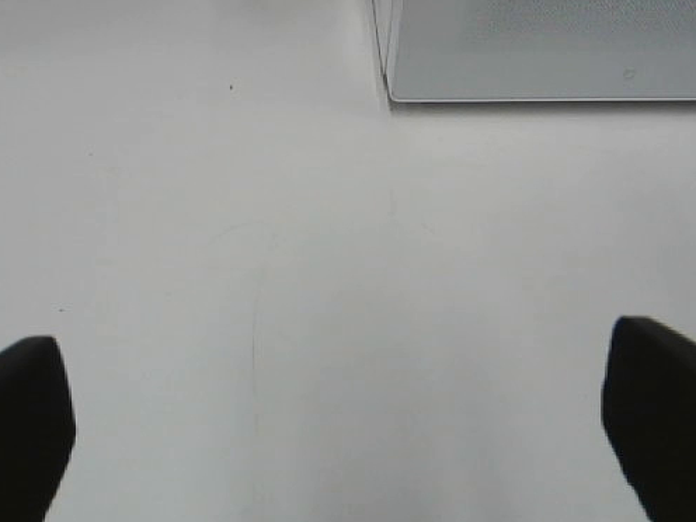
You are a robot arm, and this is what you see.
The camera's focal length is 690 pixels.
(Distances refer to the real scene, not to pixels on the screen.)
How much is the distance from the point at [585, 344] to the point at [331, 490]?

17.4 cm.

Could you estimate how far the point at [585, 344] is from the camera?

41.4 cm.

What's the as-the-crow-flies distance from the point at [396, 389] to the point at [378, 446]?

3.6 cm.

